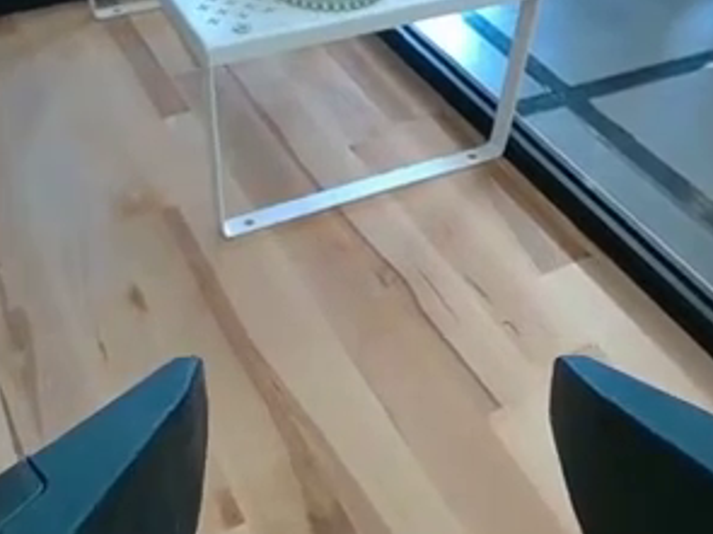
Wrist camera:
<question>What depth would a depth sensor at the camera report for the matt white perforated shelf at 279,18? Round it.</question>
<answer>Around 41 cm.</answer>
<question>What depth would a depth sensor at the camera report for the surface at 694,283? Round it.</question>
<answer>Around 47 cm.</answer>
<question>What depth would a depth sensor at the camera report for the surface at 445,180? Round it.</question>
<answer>Around 54 cm.</answer>
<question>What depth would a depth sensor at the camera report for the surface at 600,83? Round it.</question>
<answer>Around 225 cm.</answer>
